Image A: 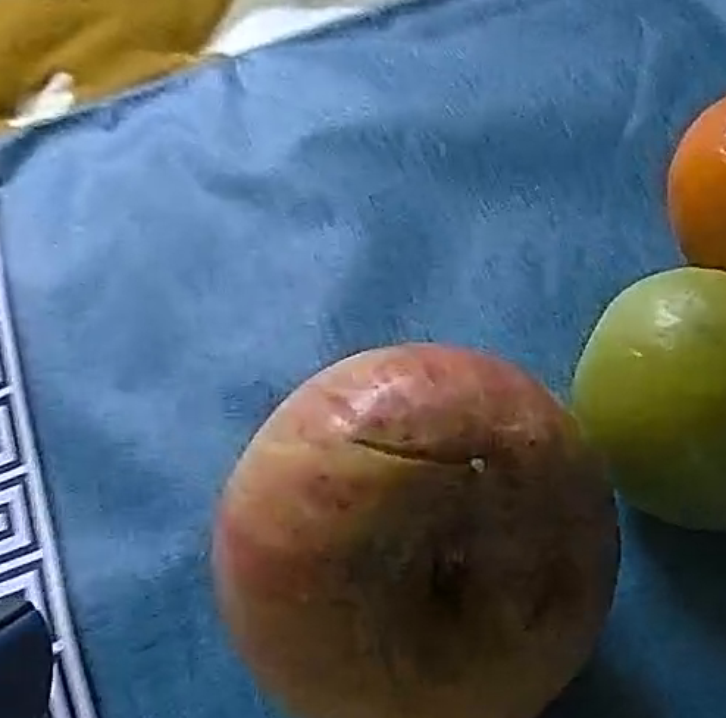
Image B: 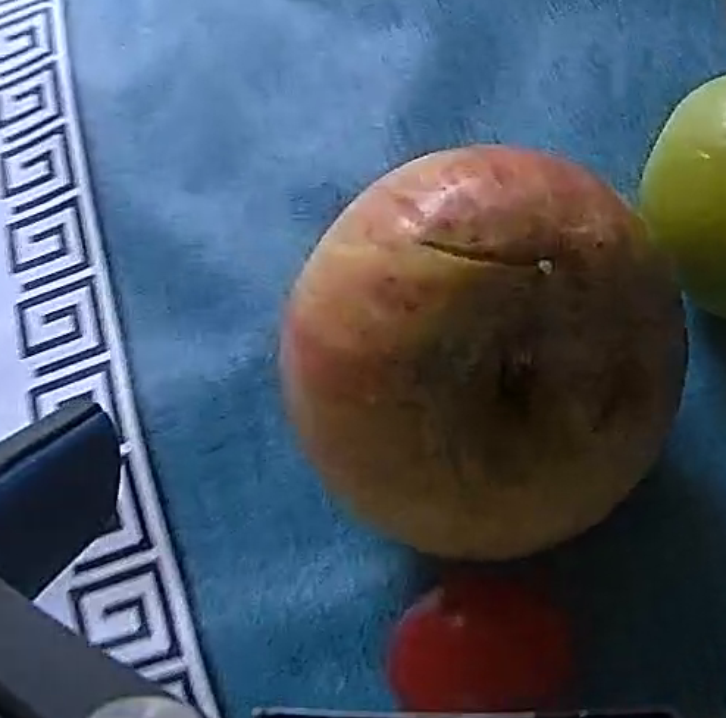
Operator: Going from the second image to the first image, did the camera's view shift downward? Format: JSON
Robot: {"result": "no"}
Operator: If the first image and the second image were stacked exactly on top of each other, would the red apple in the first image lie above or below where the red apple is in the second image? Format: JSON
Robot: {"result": "below"}
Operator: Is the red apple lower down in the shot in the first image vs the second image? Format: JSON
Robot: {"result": "yes"}
